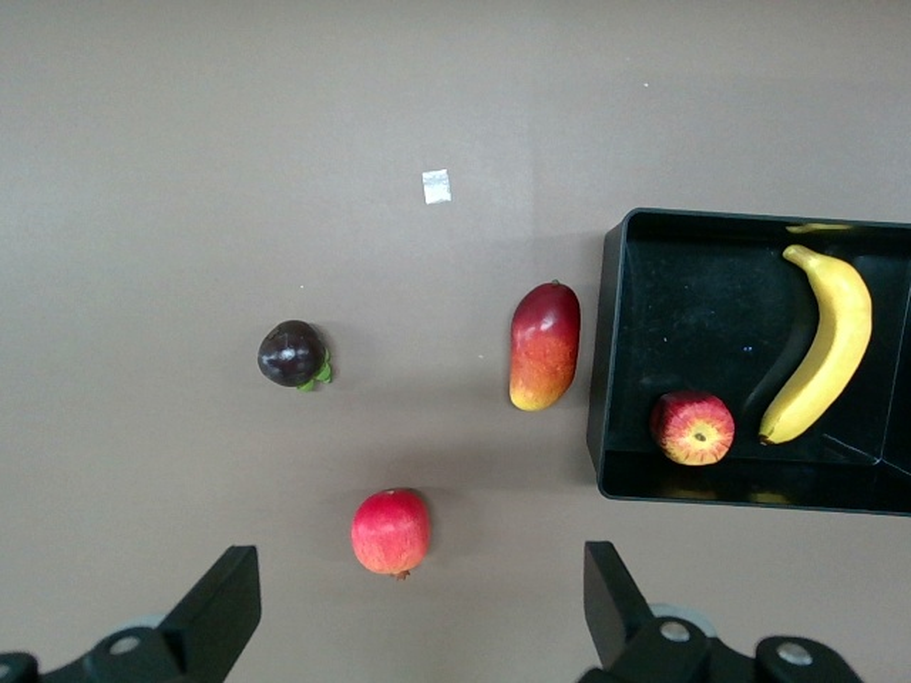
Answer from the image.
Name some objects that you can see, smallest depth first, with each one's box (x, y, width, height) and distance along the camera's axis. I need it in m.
red apple: [510, 280, 71, 131]; 0.489 m
red apple: [649, 390, 85, 75]; 0.492 m
yellow banana: [759, 245, 114, 199]; 0.504 m
red pomegranate: [350, 488, 80, 93]; 0.511 m
small white sticker: [423, 169, 28, 36]; 0.525 m
black plastic tray: [588, 209, 323, 306]; 0.537 m

